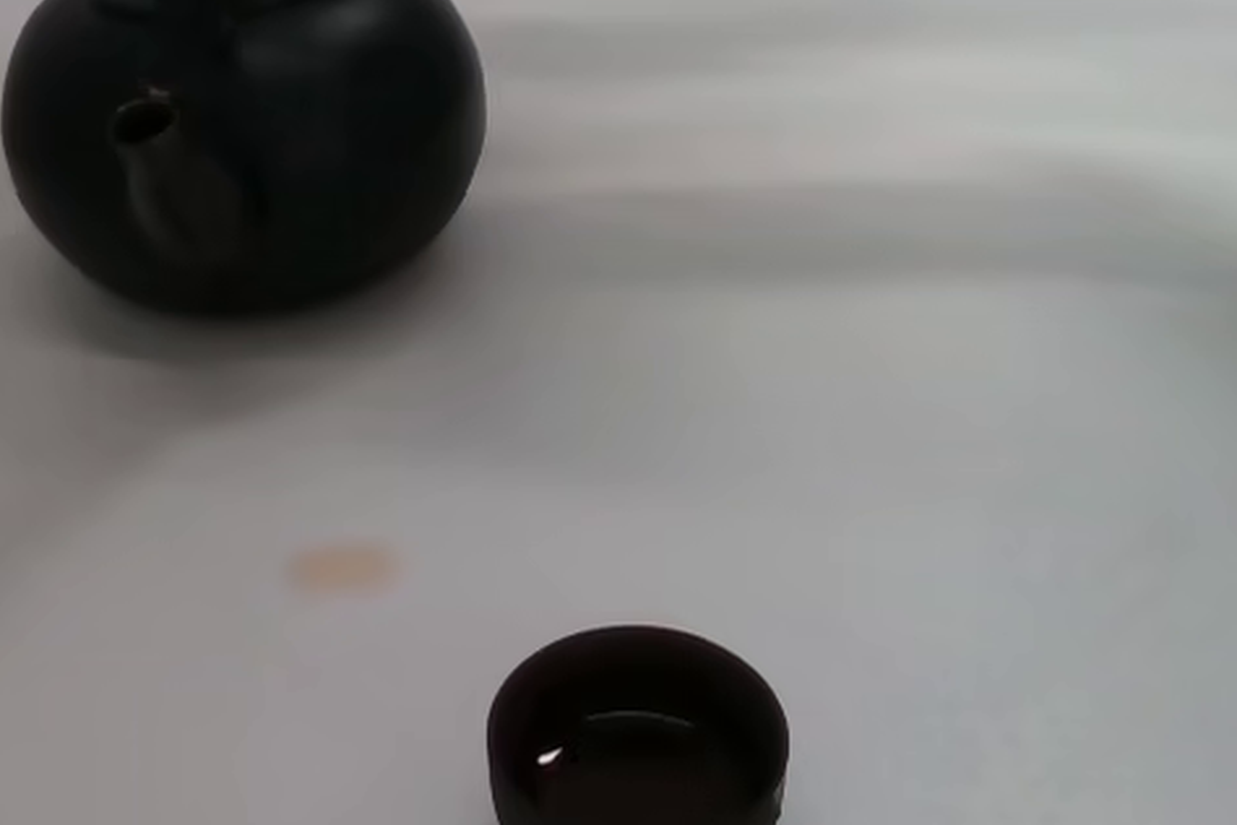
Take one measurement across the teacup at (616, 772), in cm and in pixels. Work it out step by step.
Real size ≈ 5.1 cm
Edge pixels: (488, 772), (785, 772)
Size in pixels = 785 - 488 = 297 px
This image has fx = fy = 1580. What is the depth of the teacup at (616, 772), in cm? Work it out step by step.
Depth = focal length * real size / size in pixels = 1580 * 5.1 / 297 = 27.1 cm
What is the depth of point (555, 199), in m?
0.518
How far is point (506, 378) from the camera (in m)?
0.427
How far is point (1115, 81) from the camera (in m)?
0.592
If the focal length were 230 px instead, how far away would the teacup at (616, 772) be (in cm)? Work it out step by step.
Depth = focal length * real size / size in pixels = 230 * 5.1 / 297 = 3.9 cm
